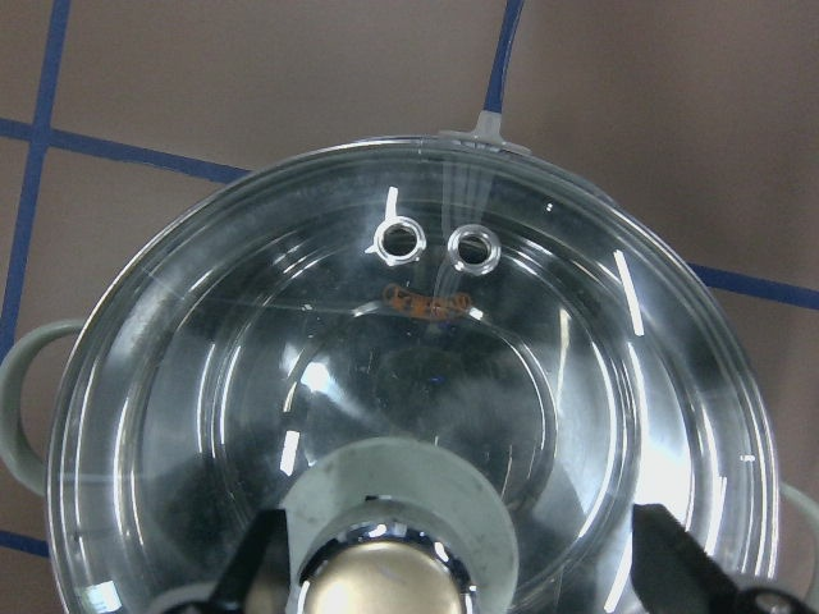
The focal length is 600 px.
[request] Homework: in the wrist camera image, how far above or below the gripper axis is the pot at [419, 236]?
[reply] Relative to where the jaws point in the wrist view, the pot is 77 mm up.
[request] Measure the sideways offset of the pot from the jaws.
[reply] The lateral shift required before the jaws line up with the pot is 10 mm left.
